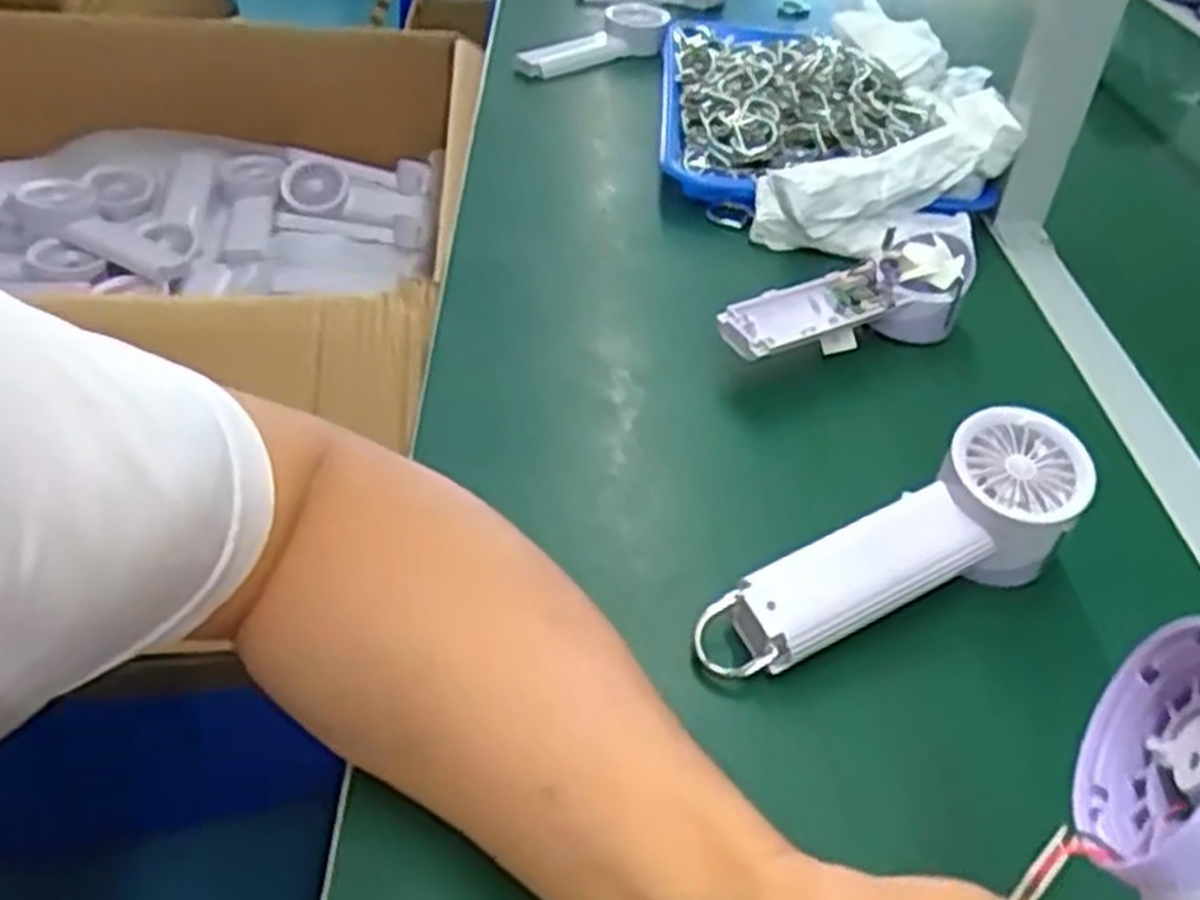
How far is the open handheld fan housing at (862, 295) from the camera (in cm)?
59.6
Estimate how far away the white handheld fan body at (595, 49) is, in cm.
93.4
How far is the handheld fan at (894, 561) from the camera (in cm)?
43.7
